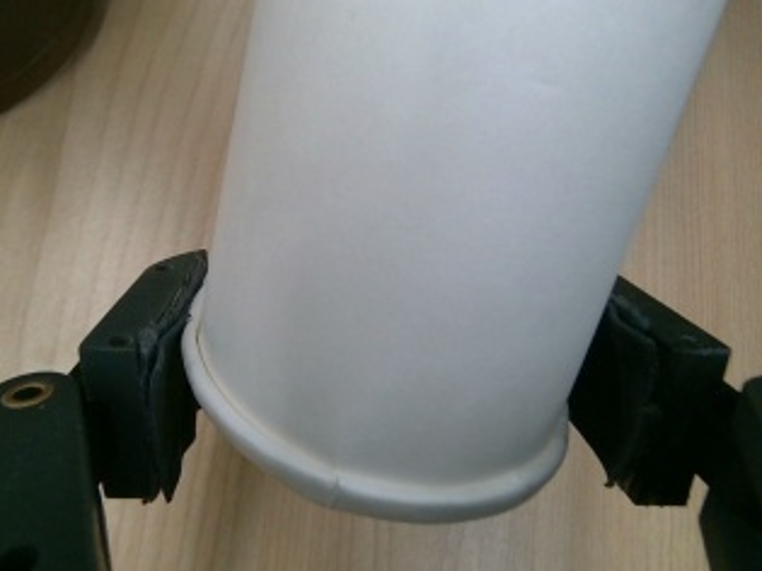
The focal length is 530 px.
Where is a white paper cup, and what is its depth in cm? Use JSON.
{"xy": [455, 122], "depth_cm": 5.3}
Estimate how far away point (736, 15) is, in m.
0.212
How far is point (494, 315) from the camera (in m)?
0.061
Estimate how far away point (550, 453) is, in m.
0.076
